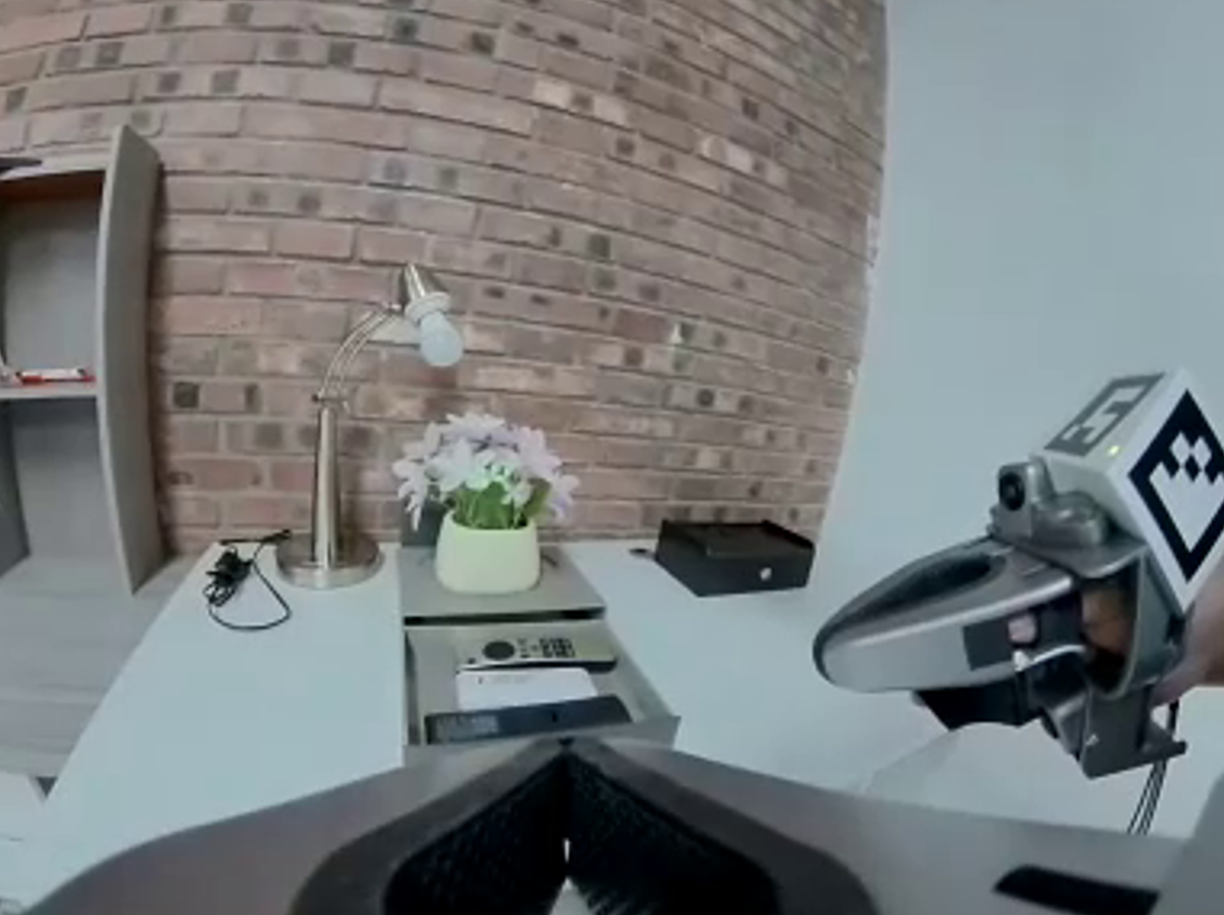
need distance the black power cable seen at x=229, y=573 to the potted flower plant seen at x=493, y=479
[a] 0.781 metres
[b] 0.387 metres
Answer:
b
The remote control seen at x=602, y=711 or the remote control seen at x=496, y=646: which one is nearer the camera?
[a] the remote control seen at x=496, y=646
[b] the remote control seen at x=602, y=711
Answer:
b
